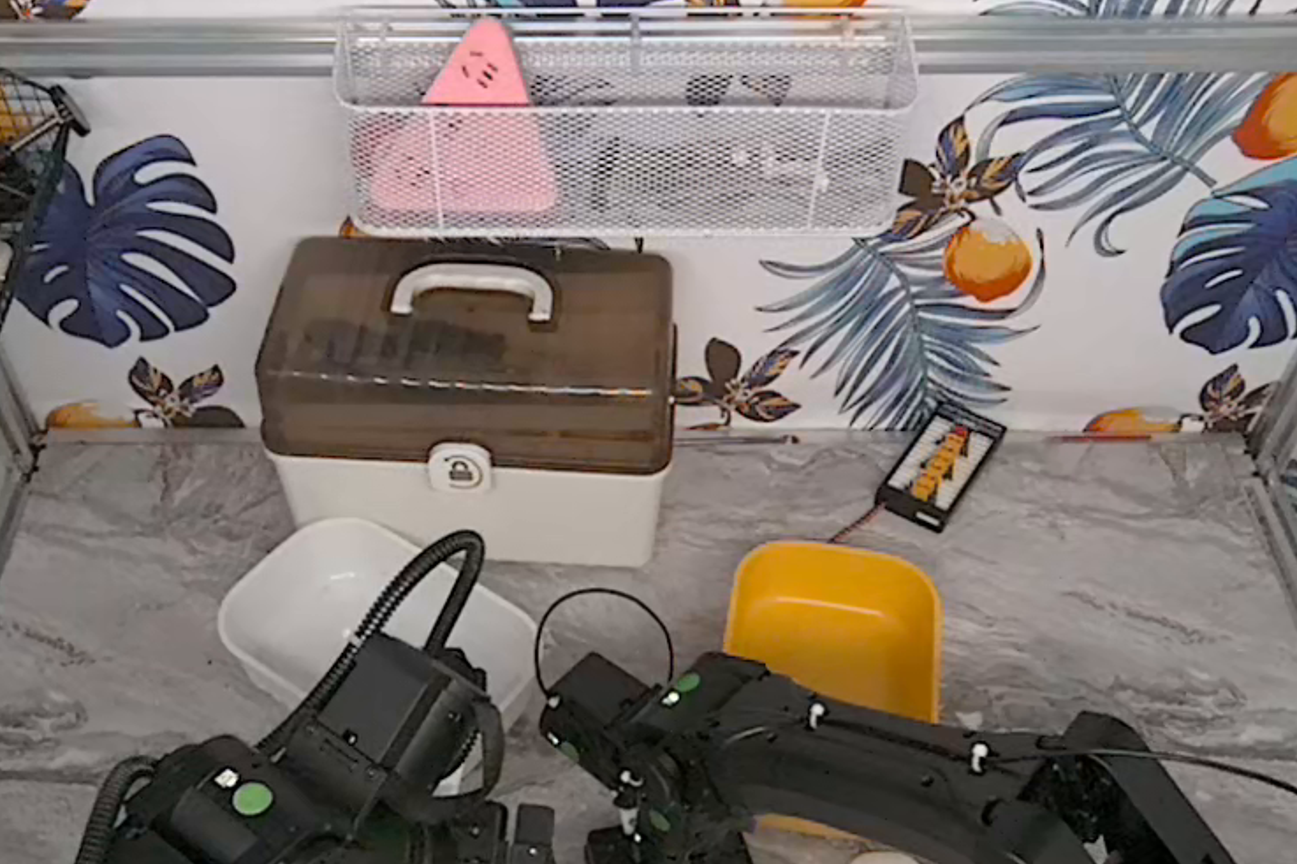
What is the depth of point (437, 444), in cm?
101.3
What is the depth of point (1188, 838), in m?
0.562
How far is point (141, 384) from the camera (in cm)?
123.9
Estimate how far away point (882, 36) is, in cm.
94.1
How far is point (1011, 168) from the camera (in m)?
1.049
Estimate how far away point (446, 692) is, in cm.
60.3
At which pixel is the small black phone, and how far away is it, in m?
(944, 461), 1.199 m
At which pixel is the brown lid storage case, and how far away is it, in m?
(470, 396), 0.984 m
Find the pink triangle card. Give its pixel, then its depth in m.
(472, 150), 0.885 m
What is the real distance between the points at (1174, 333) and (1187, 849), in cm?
75.6
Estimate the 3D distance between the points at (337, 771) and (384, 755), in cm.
2.2
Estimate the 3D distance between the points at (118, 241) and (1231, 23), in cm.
88.1
